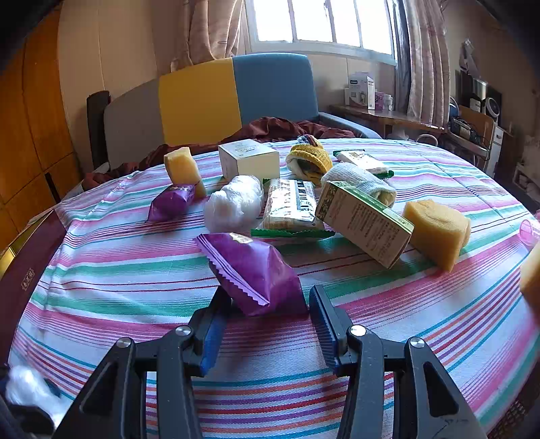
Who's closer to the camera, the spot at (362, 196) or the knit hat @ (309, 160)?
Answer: the spot at (362, 196)
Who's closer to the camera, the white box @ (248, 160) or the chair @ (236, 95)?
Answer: the white box
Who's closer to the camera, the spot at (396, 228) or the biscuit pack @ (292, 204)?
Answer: the spot at (396, 228)
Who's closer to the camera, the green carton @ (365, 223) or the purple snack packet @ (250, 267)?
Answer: the purple snack packet
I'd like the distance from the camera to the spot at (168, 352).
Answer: 2.4 inches
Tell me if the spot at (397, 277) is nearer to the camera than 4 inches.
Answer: no
